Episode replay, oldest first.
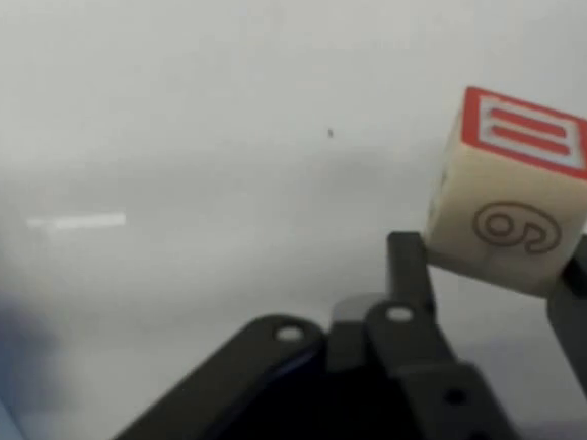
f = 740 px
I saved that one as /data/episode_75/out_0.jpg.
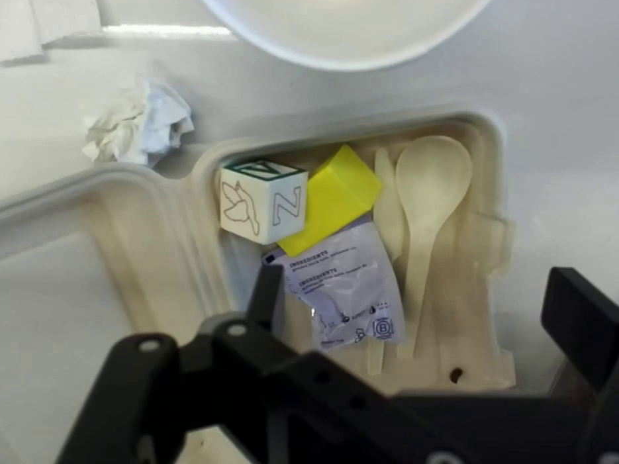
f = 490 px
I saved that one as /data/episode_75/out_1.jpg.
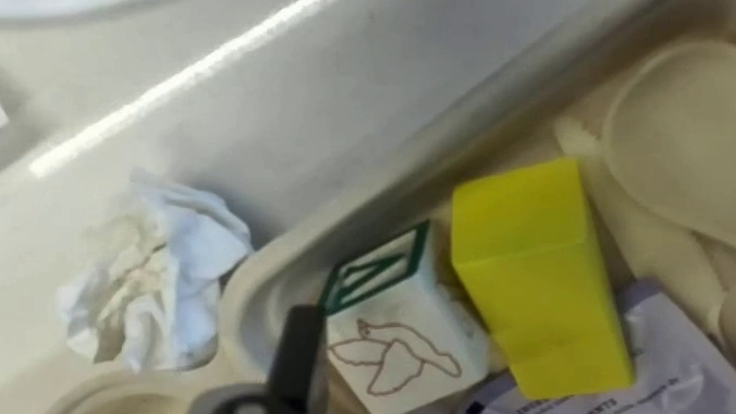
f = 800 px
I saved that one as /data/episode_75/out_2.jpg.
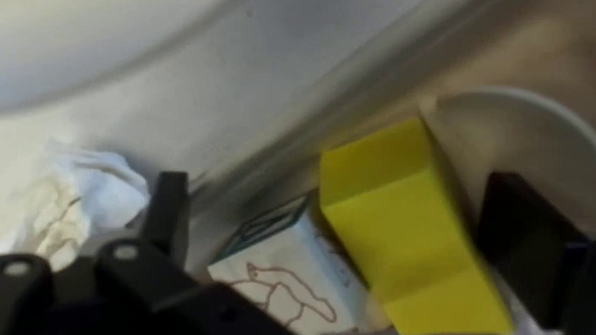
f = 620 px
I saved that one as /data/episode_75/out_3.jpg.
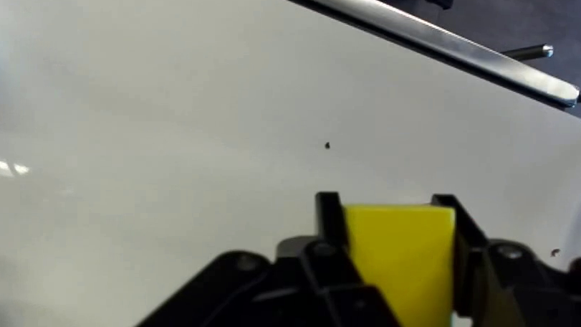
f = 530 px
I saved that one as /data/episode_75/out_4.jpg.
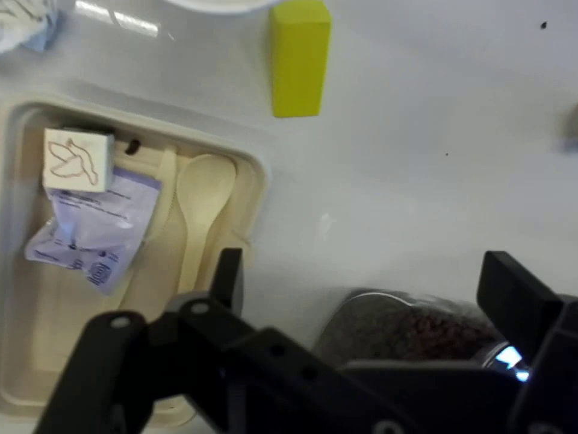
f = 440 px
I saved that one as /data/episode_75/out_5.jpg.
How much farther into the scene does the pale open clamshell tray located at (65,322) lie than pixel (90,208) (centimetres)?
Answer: 4.3 centimeters
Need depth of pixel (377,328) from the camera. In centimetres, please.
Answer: 29.7 centimeters
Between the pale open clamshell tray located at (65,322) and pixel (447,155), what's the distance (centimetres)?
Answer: 29.1 centimeters
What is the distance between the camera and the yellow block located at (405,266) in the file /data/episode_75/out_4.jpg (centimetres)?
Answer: 14.0 centimeters
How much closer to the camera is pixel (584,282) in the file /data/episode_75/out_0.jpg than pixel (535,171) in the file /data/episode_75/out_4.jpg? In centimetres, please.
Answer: 24.7 centimeters
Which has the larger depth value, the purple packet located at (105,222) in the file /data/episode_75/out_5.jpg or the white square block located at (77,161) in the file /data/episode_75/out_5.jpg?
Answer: the purple packet
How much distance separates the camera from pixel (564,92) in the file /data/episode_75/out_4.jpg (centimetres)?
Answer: 42.4 centimeters
